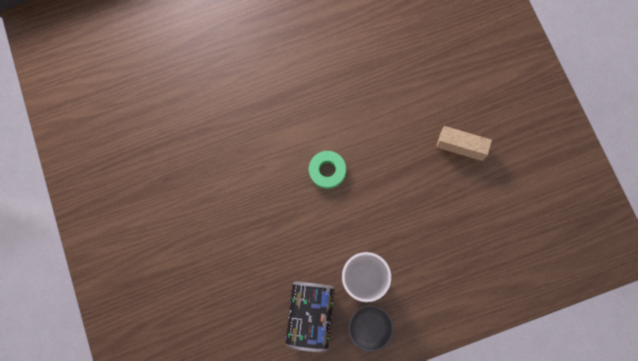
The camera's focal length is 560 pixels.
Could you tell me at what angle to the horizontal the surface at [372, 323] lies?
0 degrees
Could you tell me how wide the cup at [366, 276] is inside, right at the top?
73 mm
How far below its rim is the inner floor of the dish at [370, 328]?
17 mm
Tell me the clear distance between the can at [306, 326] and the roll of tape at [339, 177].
176 mm
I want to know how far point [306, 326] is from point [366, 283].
142 mm
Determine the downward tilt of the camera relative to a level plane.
78 degrees
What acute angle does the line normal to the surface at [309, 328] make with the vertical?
5 degrees
